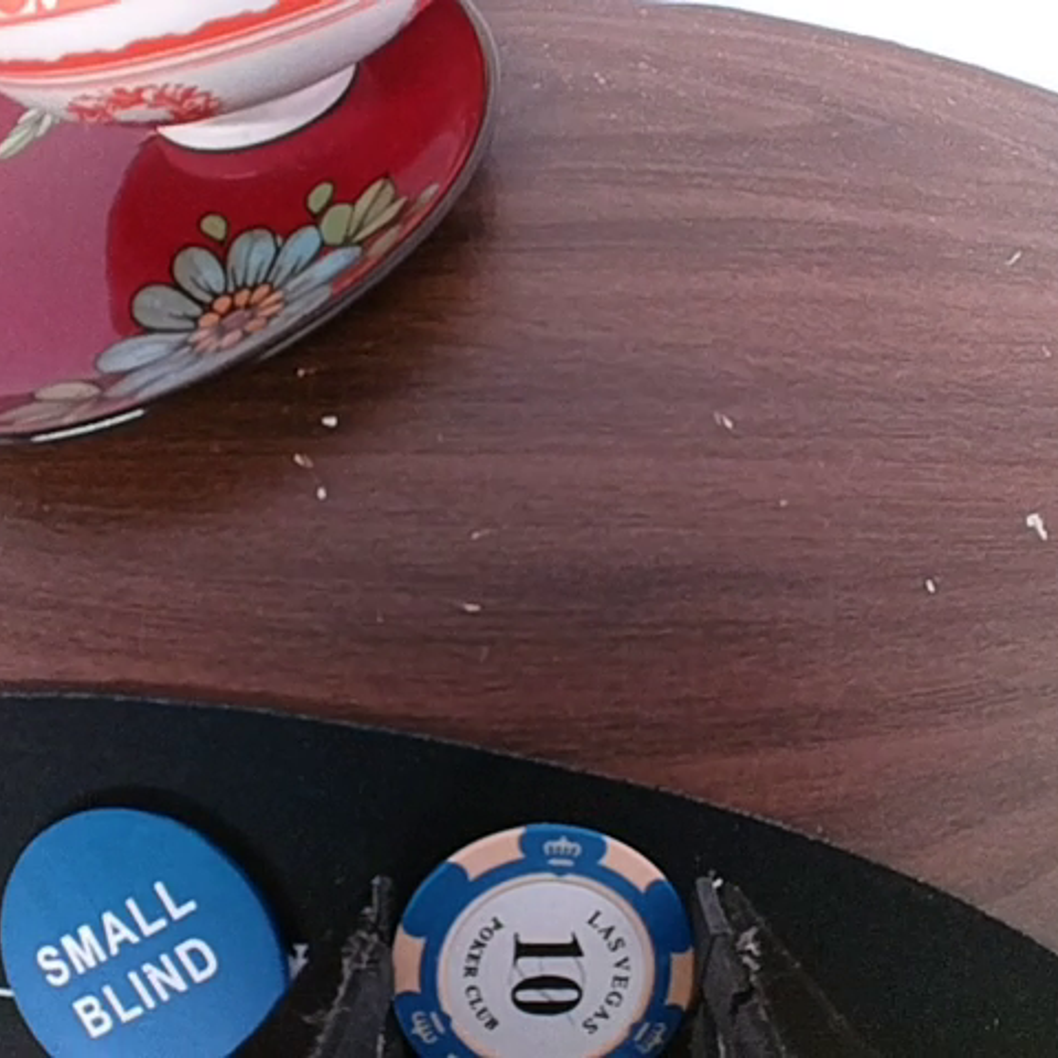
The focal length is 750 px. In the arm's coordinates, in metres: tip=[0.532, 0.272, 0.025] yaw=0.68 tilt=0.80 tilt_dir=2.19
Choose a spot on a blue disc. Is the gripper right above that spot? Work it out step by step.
Blue disc: at (543, 942)
Going straight down, the gripper lands at: (549, 924)
Error right in the image: about -0.001 m
Error up in the image: about -0.002 m
Image right, in the arm's axes = (cos(yaw), sin(yaw)) = (cos(0.68), sin(0.68)) = (0.778, 0.629)
Image up, in the arm's axes = (-sin(yaw), cos(yaw)) = (-0.629, 0.778)
Move = error right * image right + error up * image up = -0.001 * (0.778, 0.629) + (-0.002) * (-0.629, 0.778) = (0.000, -0.002) m
Target = tip + move = (0.532, 0.272) + (0.000, -0.002) = (0.532, 0.270) m
Distance to move = sqrt(0.000^2 + (-0.002)^2) = 0.002 m
Lined up (within 0.02 m)? 0.002 < 0.02, so yes
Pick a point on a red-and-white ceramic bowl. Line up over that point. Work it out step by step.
Red-and-white ceramic bowl: at (230, 76)
Going straight down, the gripper lands at: (549, 924)
Error right in the image: about -0.049 m
Error up in the image: about 0.114 m
Image right, in the arm's axes = (cos(yaw), sin(yaw)) = (cos(0.68), sin(0.68)) = (0.778, 0.629)
Image up, in the arm's axes = (-sin(yaw), cos(yaw)) = (-0.629, 0.778)
Move = error right * image right + error up * image up = -0.049 * (0.778, 0.629) + 0.114 * (-0.629, 0.778) = (-0.110, 0.058) m
Target = tip + move = (0.532, 0.272) + (-0.110, 0.058) = (0.422, 0.330) m
Distance to move = sqrt((-0.110)^2 + 0.058^2) = 0.124 m
Lined up before moving (within 0.02 m)? 0.124 >= 0.02, so no
